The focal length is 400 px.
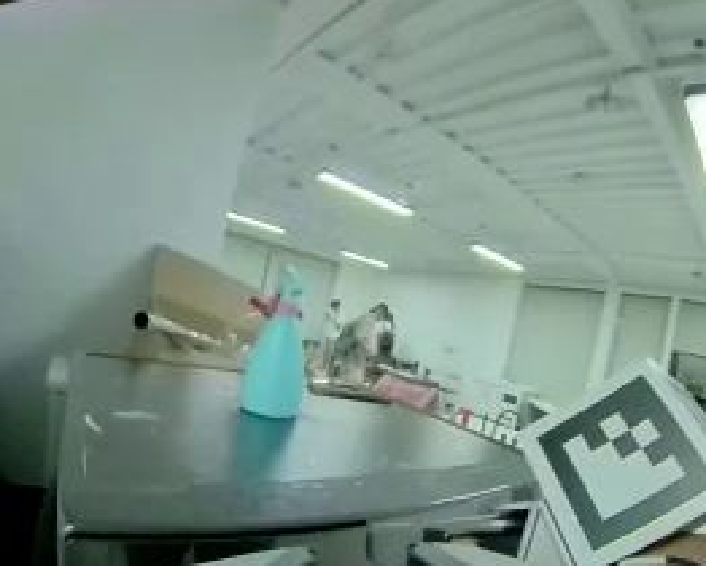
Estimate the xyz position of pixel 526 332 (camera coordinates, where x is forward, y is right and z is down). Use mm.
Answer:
(5293, 2401, 657)

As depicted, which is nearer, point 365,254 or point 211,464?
point 211,464

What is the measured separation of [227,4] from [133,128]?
0.716 m

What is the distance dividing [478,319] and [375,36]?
12.871ft

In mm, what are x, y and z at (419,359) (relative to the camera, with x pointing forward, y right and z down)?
(5468, 913, 1055)

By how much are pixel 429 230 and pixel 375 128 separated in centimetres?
210.6

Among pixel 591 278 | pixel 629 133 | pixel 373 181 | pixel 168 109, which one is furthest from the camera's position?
pixel 591 278

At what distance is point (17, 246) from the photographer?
3.939ft

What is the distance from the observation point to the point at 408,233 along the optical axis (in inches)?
207.18

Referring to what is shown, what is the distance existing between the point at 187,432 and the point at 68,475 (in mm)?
149

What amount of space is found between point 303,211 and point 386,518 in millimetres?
5161

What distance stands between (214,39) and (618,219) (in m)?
3.855

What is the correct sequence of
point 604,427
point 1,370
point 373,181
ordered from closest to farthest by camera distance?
point 604,427 → point 1,370 → point 373,181

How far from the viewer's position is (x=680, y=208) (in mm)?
2953

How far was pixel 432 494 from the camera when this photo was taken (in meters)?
0.341

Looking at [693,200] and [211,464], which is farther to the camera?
[693,200]

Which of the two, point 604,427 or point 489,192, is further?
point 489,192

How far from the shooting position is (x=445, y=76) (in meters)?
2.516

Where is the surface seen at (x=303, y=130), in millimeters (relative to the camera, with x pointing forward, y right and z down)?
(3775, -471, -1448)

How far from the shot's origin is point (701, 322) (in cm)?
436.6

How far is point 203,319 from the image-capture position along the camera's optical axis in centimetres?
150.8

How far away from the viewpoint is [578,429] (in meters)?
0.143

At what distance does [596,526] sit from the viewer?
11.9cm
